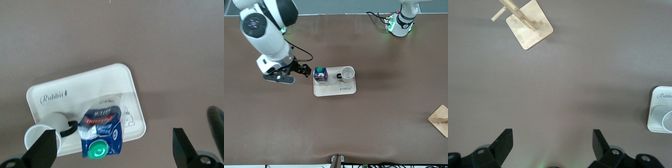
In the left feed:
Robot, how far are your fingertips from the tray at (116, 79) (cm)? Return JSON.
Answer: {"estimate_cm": 37.2}
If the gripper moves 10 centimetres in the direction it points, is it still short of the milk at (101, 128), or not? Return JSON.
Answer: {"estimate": true}
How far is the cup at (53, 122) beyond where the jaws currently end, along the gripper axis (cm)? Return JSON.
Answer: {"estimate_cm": 33.3}
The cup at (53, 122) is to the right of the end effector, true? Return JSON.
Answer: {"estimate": false}
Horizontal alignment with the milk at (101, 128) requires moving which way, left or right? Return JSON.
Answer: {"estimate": "left"}
